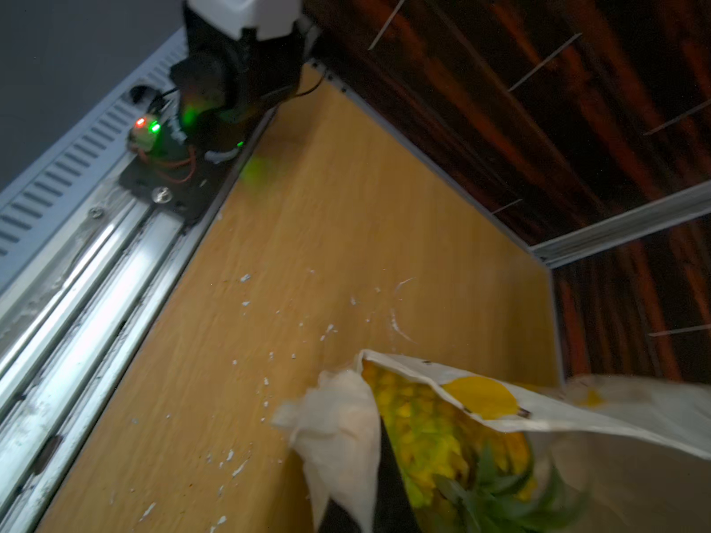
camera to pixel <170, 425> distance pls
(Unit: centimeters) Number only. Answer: 24.7
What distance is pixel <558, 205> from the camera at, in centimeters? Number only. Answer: 68.7
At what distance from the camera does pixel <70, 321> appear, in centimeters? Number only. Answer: 23.3
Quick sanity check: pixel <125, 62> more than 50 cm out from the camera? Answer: No
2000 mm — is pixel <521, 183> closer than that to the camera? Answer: Yes
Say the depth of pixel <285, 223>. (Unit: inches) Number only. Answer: 14.3
